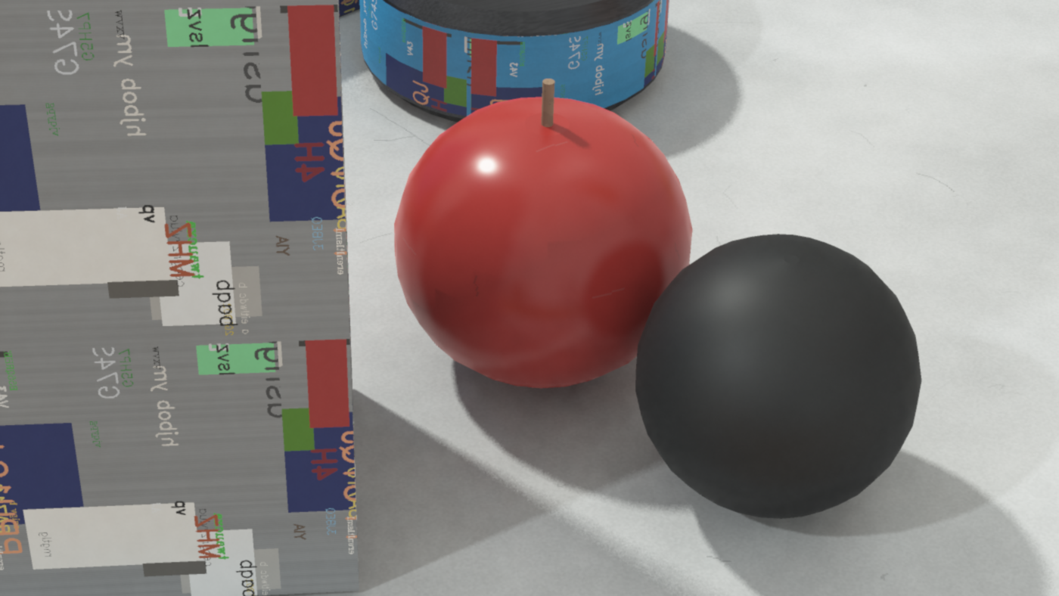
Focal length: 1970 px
**How much larger is the depth of the spot at column 741, row 46 than that of the spot at column 318, row 205?**
23.5 centimeters.

**What is the depth value of the spot at column 526, row 538?**
39.6 centimeters.

**Tell me if the spot at column 692, row 208 is farther away than the ball at column 777, row 376. (yes/no)**
Yes.

